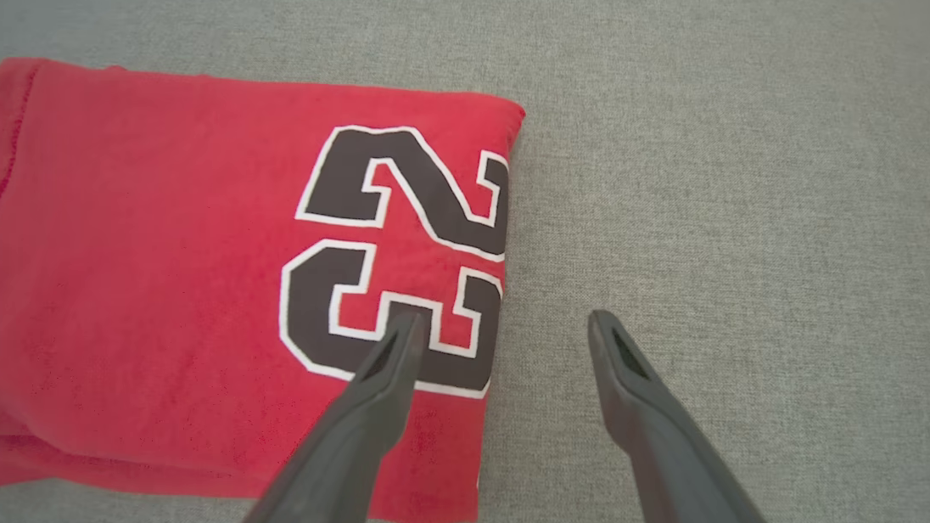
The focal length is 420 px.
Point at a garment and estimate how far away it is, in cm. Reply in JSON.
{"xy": [144, 273], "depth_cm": 13.7}
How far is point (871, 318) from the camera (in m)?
0.16
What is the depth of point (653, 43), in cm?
21.0
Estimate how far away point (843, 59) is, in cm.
21.4
